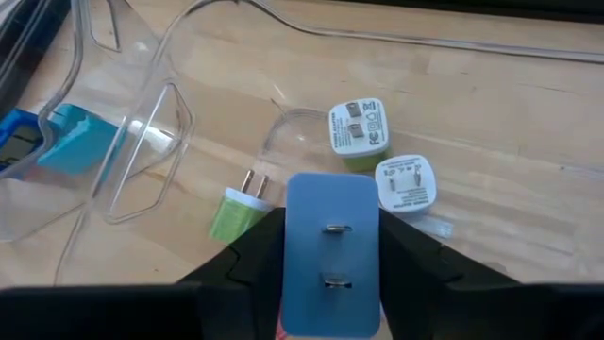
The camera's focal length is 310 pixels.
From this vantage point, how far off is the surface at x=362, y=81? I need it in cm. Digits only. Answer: 22.7
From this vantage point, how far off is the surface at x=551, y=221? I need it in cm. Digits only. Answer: 16.6
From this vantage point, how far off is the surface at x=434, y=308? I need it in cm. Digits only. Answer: 6.2
